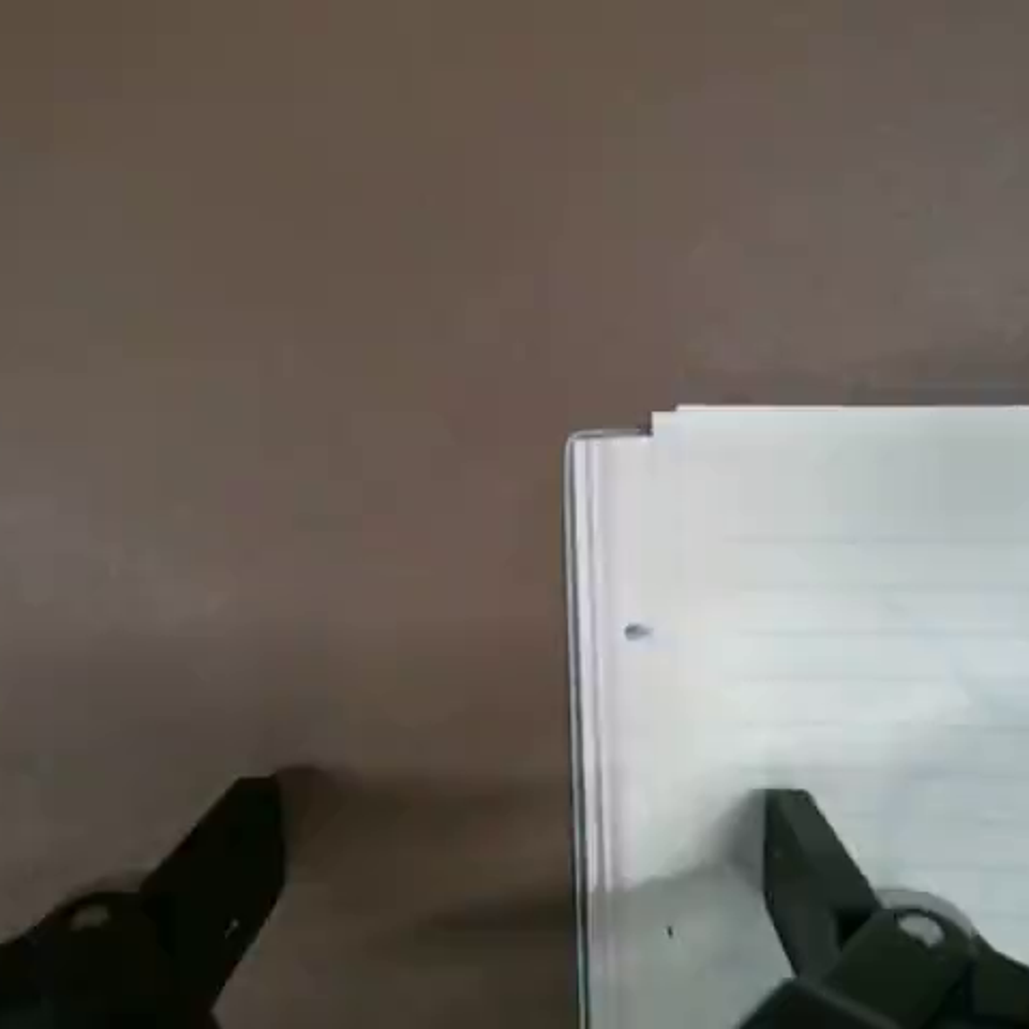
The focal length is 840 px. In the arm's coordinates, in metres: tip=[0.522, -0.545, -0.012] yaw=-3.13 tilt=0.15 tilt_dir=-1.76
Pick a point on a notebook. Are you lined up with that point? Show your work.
Notebook: pixel (965, 622)
Where the gripper would land: (527, 795)
Gap right in the image ≈ 0.075 m
Gap up in the image ≈ 0.033 m
Image right, in the arm's axes = (cos(yaw), sin(yaw)) = (cos(-3.13), sin(-3.13)) = (-1.000, -0.012)
Image up, in the arm's axes = (-sin(yaw), cos(yaw)) = (0.012, -1.000)
Move = gap right × image right + gap up × image up = 0.075 × (-1.000, -0.012) + 0.033 × (0.012, -1.000) = (-0.075, -0.034) m
New position = tip + move = (0.522, -0.545) + (-0.075, -0.034) = (0.447, -0.579) m
Distance to move = √((-0.075)² + (-0.034)²) = 0.082 m
Lined up (within 0.02 m)? 0.082 ≥ 0.02, so no
